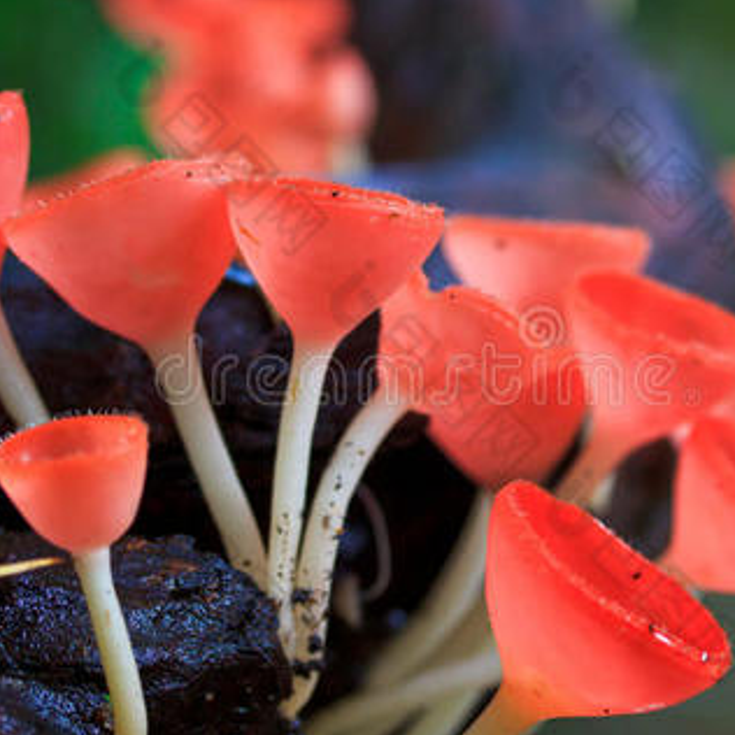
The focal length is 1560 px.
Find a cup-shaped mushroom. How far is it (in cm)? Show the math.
Position in the image: (154, 296)
Edges: (108, 180), (261, 580)
Apparent size = √((261 − 108)² + (580 − 180)²) = 428 px
Real size ≈ 4.3 cm
Depth = focal length × real size ÷ apparent size = 1560 × 4.3 ÷ 428 = 15.7 cm
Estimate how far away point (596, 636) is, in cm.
14.5
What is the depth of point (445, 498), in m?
0.206
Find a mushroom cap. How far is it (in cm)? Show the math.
Position in the image: (589, 615)
Edges: (489, 531), (691, 696)
Apparent size = √((691 − 489)² + (696 − 531)²) = 261 px
Real size ≈ 2.5 cm
Depth = focal length × real size ÷ apparent size = 1560 × 2.5 ÷ 261 = 14.9 cm
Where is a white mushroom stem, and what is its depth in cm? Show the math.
Position in the image: (331, 531)
Edges: (287, 712), (377, 389)
Apparent size = √((377 − 287)² + (712 − 389)²) = 335 px
Real size ≈ 3.7 cm
Depth = focal length × real size ÷ apparent size = 1560 × 3.7 ÷ 335 = 17.2 cm
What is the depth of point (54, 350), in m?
0.186
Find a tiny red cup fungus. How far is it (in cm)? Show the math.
Position in the image: (317, 308)
Edges: (284, 643), (340, 187)
Apparent size = √((340 − 284)² + (643 − 187)²) = 459 px
Real size ≈ 4.5 cm
Depth = focal length × real size ÷ apparent size = 1560 × 4.5 ÷ 459 = 15.3 cm
